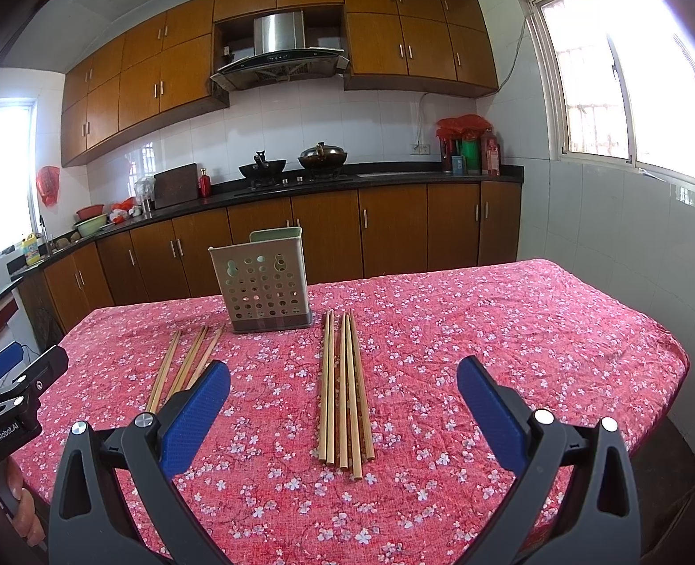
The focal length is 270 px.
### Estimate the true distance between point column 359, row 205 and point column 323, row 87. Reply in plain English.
Close to 3.5 feet.

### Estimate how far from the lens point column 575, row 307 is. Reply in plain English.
Estimated at 1.2 feet.

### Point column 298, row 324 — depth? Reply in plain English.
The camera is 1.4 feet from point column 298, row 324.

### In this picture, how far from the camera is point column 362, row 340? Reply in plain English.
Roughly 1.2 feet.

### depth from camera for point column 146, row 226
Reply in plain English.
It's 4.5 feet away.

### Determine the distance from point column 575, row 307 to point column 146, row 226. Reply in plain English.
6.6 feet or so.

